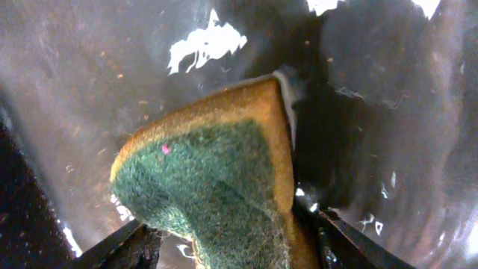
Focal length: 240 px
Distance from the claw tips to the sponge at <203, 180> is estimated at 3.7 cm.
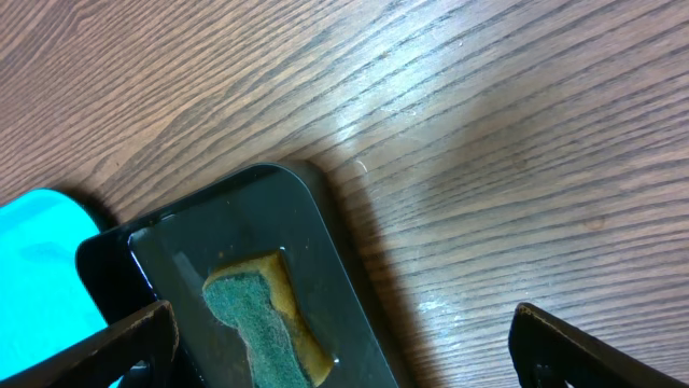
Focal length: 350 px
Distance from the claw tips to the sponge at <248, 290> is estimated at 13.4 cm.
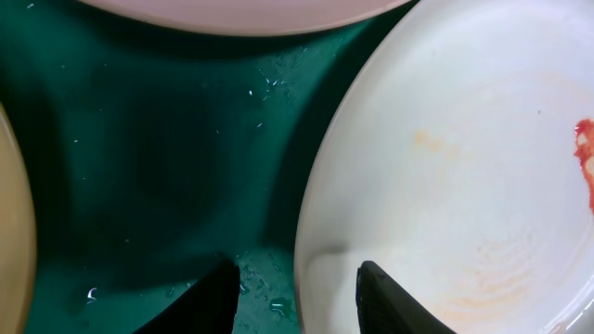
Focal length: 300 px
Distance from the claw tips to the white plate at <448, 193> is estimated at 6.3 cm.
